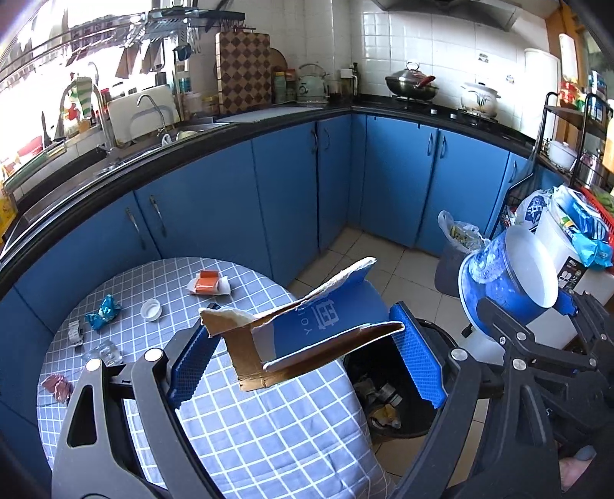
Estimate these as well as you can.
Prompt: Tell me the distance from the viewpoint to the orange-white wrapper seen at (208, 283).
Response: 33.6 cm

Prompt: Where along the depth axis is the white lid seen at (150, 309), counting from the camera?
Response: 32.4 cm

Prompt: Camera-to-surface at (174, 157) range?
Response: 45.6 cm

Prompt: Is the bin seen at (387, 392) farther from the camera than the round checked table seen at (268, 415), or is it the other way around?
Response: the bin

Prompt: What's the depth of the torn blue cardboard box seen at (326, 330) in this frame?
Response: 10.8 cm

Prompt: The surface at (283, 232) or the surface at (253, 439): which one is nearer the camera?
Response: the surface at (253, 439)

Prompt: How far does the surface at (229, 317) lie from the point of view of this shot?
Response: 9.8 cm

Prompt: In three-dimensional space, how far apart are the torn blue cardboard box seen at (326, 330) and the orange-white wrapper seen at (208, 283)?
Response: 27.7 cm

